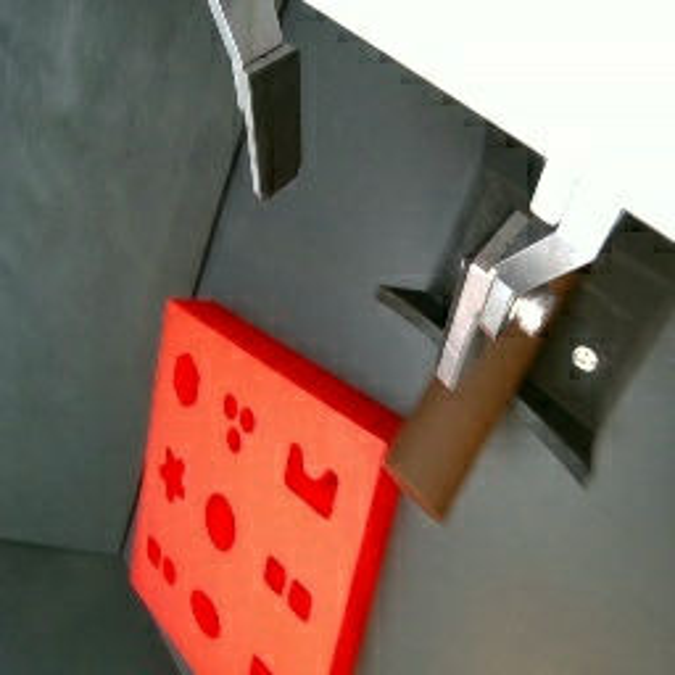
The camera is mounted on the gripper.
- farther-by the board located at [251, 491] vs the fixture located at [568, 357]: 8 cm
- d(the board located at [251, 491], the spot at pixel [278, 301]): 12 cm
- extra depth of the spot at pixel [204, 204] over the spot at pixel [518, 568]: 13 cm
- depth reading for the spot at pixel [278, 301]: 36 cm
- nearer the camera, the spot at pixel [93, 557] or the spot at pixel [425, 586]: The spot at pixel [425, 586]
